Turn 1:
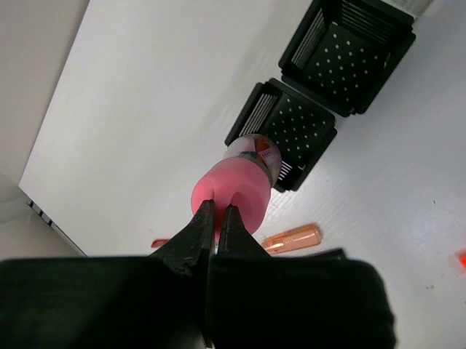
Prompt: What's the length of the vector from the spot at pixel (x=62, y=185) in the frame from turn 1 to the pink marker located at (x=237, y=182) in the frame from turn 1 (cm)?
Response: about 49.9 cm

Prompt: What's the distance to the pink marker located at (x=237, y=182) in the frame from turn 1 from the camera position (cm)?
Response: about 15.1 cm

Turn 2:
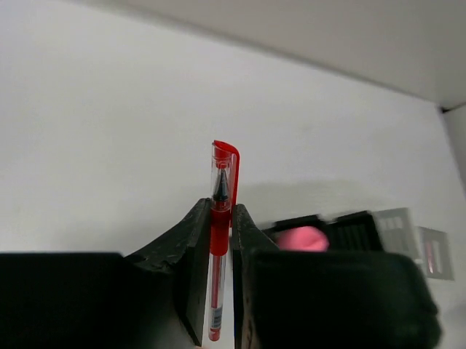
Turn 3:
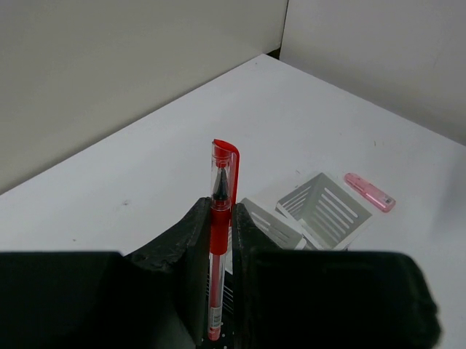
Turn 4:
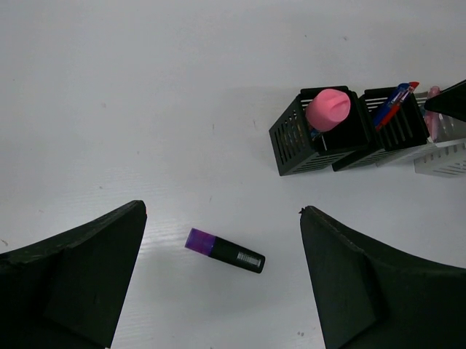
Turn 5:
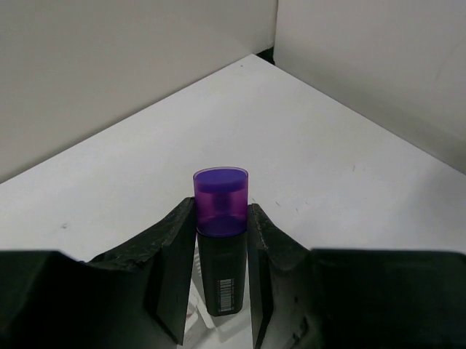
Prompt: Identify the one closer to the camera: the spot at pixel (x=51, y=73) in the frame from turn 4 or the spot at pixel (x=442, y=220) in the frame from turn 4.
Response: the spot at pixel (x=51, y=73) in the frame from turn 4

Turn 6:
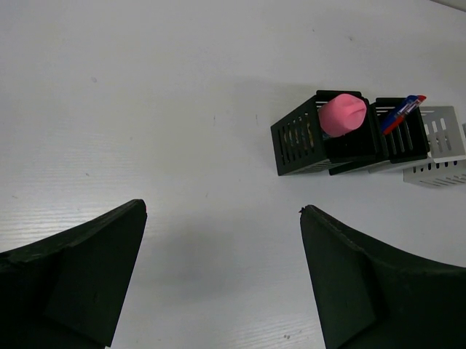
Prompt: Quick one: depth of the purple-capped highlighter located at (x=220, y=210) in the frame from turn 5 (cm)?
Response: about 13.5 cm

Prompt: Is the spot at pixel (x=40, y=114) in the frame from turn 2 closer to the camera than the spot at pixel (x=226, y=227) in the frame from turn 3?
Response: no

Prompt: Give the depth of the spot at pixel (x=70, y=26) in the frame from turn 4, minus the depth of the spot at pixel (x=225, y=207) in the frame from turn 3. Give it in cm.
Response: 26.3 cm

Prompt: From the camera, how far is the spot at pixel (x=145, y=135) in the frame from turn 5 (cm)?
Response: about 51.4 cm

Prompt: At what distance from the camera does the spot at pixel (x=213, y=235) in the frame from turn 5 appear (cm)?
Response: about 14.0 cm

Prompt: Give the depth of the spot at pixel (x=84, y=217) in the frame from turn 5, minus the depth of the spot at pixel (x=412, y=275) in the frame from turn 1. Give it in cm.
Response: 6.1 cm

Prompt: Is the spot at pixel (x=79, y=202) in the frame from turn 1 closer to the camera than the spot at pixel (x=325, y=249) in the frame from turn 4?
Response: no

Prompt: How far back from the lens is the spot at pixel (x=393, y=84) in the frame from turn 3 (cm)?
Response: about 62.4 cm

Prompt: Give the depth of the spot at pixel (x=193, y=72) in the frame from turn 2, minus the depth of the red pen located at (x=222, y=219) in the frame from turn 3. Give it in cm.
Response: 29.5 cm

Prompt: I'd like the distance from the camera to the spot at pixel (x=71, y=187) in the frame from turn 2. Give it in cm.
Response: about 31.6 cm

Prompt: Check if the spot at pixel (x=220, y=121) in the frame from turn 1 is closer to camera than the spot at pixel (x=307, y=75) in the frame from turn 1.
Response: no

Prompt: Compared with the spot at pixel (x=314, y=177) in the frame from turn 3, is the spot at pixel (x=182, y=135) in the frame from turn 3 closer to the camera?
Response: no

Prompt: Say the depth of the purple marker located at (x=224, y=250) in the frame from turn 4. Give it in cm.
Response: about 35.8 cm

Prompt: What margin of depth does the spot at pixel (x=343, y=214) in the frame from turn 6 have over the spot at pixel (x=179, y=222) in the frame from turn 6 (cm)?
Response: about 9.0 cm

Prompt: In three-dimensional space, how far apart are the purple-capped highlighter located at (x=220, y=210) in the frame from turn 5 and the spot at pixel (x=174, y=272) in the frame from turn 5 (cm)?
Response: about 5.4 cm

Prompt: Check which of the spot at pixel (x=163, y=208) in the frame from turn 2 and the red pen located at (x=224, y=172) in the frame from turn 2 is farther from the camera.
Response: the spot at pixel (x=163, y=208) in the frame from turn 2

